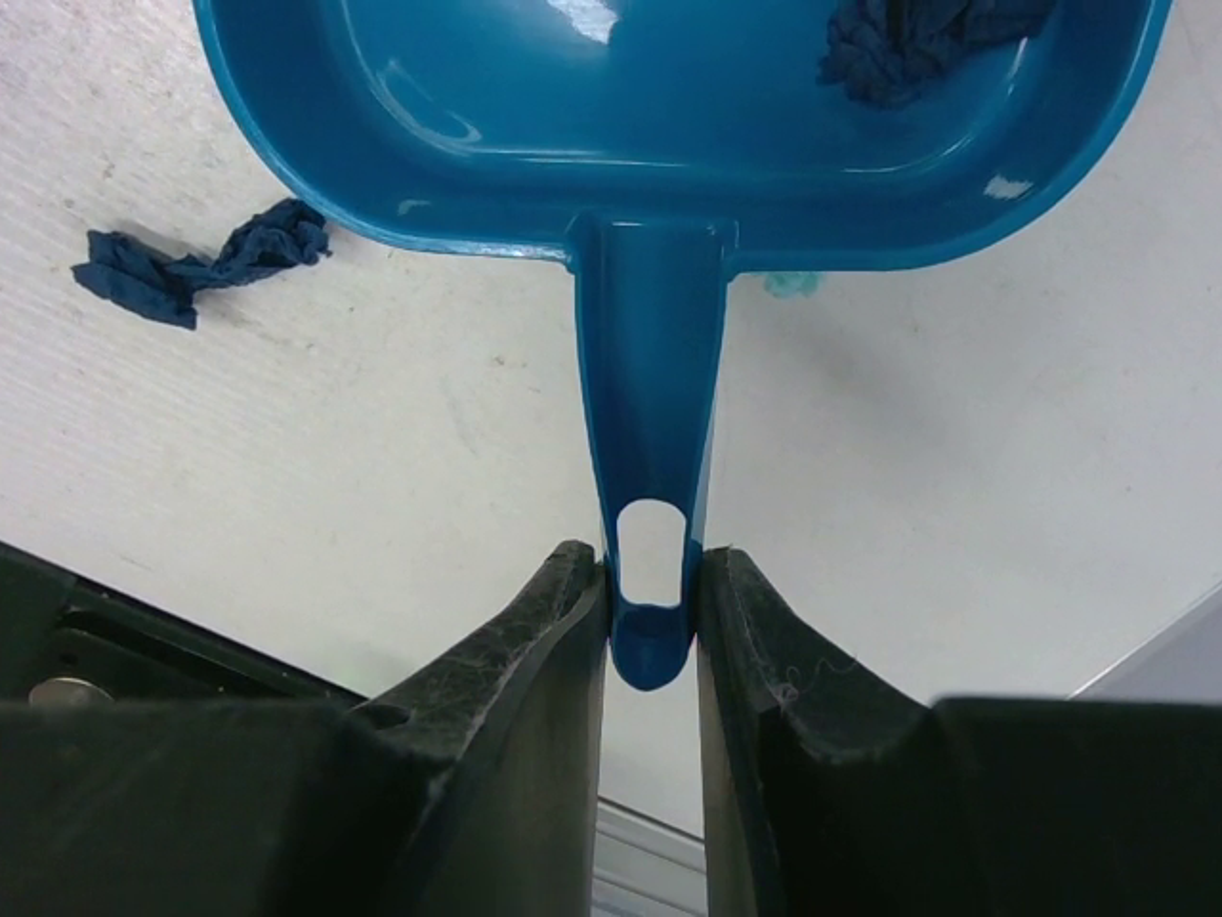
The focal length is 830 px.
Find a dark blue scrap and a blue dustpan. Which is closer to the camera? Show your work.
Dark blue scrap: pixel (130, 276), depth ≈ 21.8 cm
Blue dustpan: pixel (610, 134), depth ≈ 12.2 cm
Comparison: 12.2 < 21.8
Answer: blue dustpan
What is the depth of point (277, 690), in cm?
30.8
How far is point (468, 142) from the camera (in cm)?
12.3
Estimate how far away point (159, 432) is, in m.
0.252
